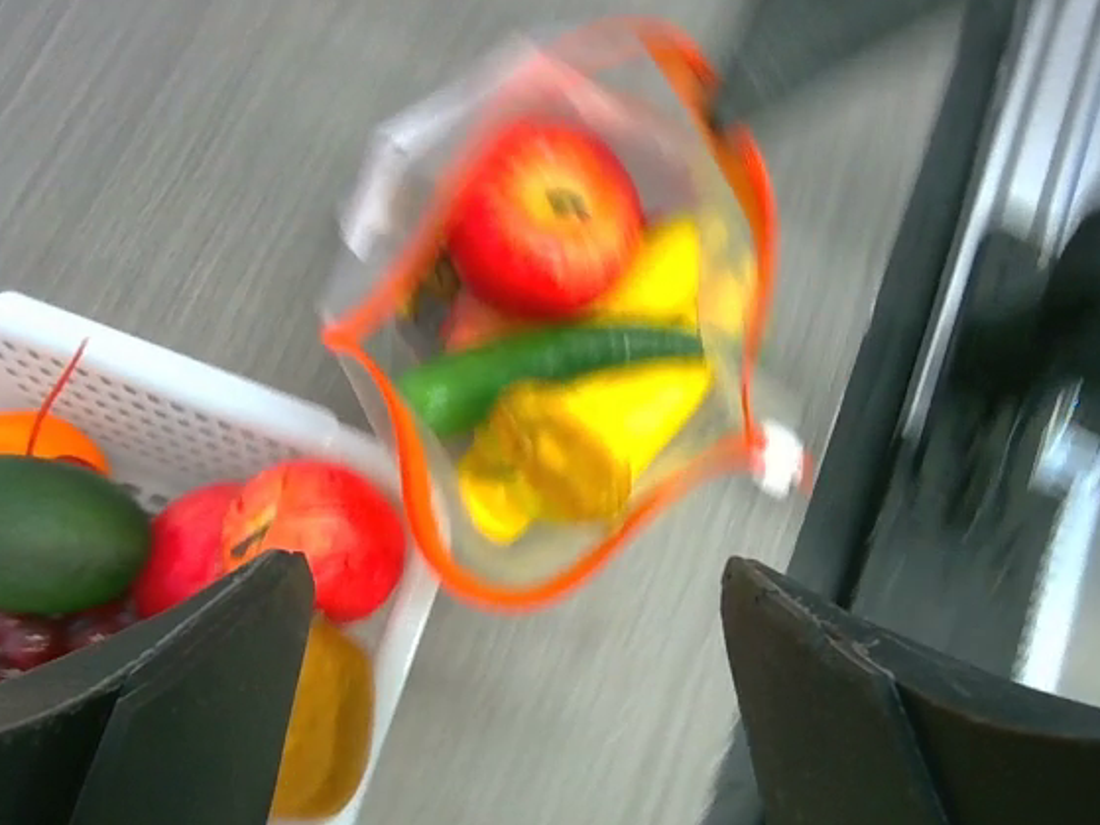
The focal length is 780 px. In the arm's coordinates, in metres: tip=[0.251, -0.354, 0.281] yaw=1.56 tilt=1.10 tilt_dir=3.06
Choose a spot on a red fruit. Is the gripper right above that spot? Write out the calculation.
Red fruit: pixel (313, 508)
Where the gripper would land: (453, 620)
Offset right in the picture ≈ -0.056 m
Offset up in the picture ≈ 0.034 m
Picture right, in the arm's axes = (cos(yaw), sin(yaw)) = (cos(1.56), sin(1.56)) = (0.011, 1.000)
Picture up, in the arm's axes = (-sin(yaw), cos(yaw)) = (-1.000, 0.011)
Move = offset right · picture right + offset up · picture up = -0.056 · (0.011, 1.000) + 0.034 · (-1.000, 0.011) = (-0.035, -0.056) m
Target = tip + move = (0.251, -0.354) + (-0.035, -0.056) = (0.216, -0.410) m
Distance to move = √((-0.035)² + (-0.056)²) = 0.066 m
Lined up (within 0.02 m)? 0.066 ≥ 0.02, so no
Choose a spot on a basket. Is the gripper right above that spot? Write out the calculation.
Basket: pixel (178, 422)
Where the gripper would land: (453, 620)
Offset right in the picture ≈ -0.121 m
Offset up in the picture ≈ 0.080 m
Picture right, in the arm's axes = (cos(yaw), sin(yaw)) = (cos(1.56), sin(1.56)) = (0.011, 1.000)
Picture up, in the arm's axes = (-sin(yaw), cos(yaw)) = (-1.000, 0.011)
Move = offset right · picture right + offset up · picture up = -0.121 · (0.011, 1.000) + 0.080 · (-1.000, 0.011) = (-0.081, -0.120) m
Target = tip + move = (0.251, -0.354) + (-0.081, -0.120) = (0.170, -0.474) m
Distance to move = √((-0.081)² + (-0.120)²) = 0.145 m
Lined up (within 0.02 m)? 0.145 ≥ 0.02, so no
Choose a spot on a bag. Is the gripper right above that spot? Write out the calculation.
Bag: pixel (550, 298)
Where the gripper would land: (453, 620)
Offset right in the picture ≈ 0.027 m
Offset up in the picture ≈ 0.112 m
Picture right, in the arm's axes = (cos(yaw), sin(yaw)) = (cos(1.56), sin(1.56)) = (0.011, 1.000)
Picture up, in the arm's axes = (-sin(yaw), cos(yaw)) = (-1.000, 0.011)
Move = offset right · picture right + offset up · picture up = 0.027 · (0.011, 1.000) + 0.112 · (-1.000, 0.011) = (-0.112, 0.028) m
Target = tip + move = (0.251, -0.354) + (-0.112, 0.028) = (0.139, -0.326) m
Distance to move = √((-0.112)² + 0.028²) = 0.115 m
Lined up (within 0.02 m)? 0.115 ≥ 0.02, so no
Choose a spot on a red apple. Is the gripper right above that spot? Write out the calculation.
Red apple: pixel (550, 215)
Where the gripper would land: (453, 620)
Offset right in the picture ≈ 0.025 m
Offset up in the picture ≈ 0.139 m
Picture right, in the arm's axes = (cos(yaw), sin(yaw)) = (cos(1.56), sin(1.56)) = (0.011, 1.000)
Picture up, in the arm's axes = (-sin(yaw), cos(yaw)) = (-1.000, 0.011)
Move = offset right · picture right + offset up · picture up = 0.025 · (0.011, 1.000) + 0.139 · (-1.000, 0.011) = (-0.139, 0.027) m
Target = tip + move = (0.251, -0.354) + (-0.139, 0.027) = (0.112, -0.327) m
Distance to move = √((-0.139)² + 0.027²) = 0.142 m
Lined up (within 0.02 m)? 0.142 ≥ 0.02, so no
